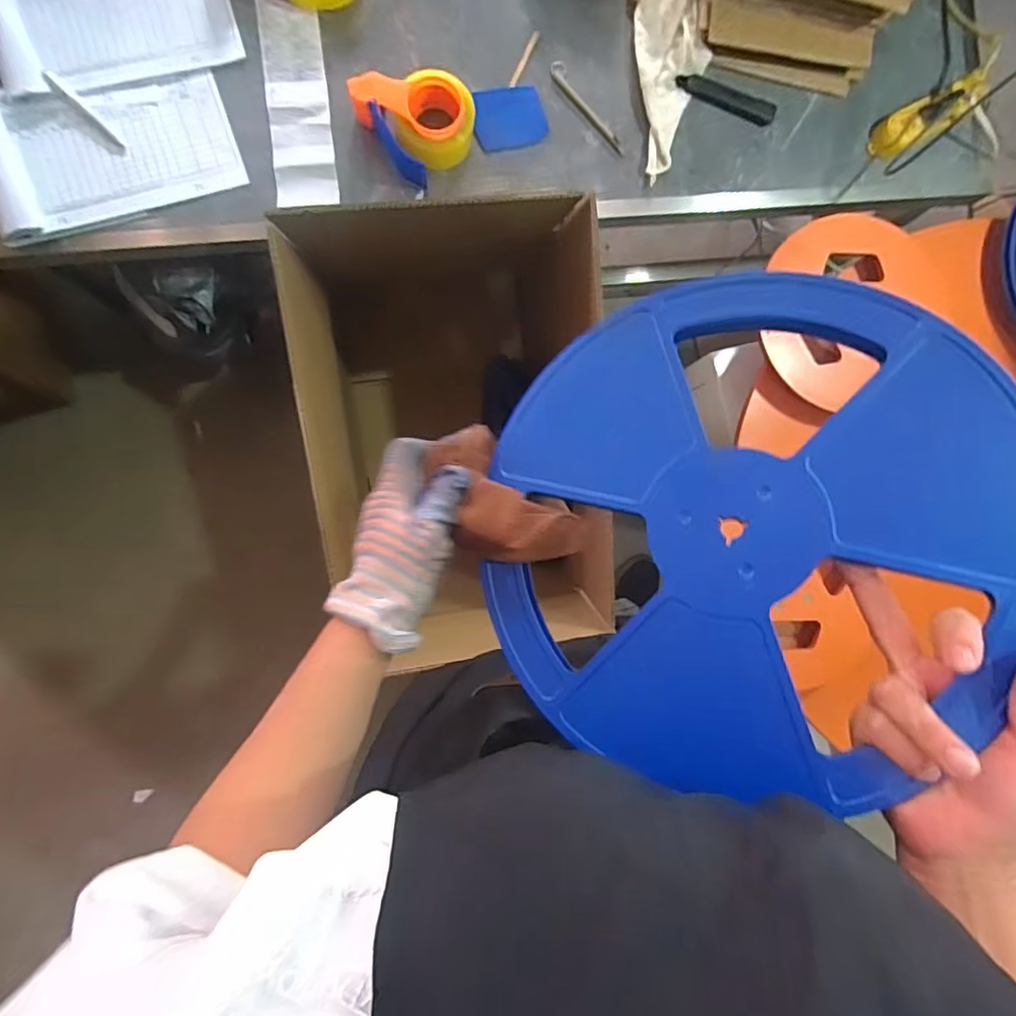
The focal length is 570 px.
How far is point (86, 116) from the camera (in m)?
0.78
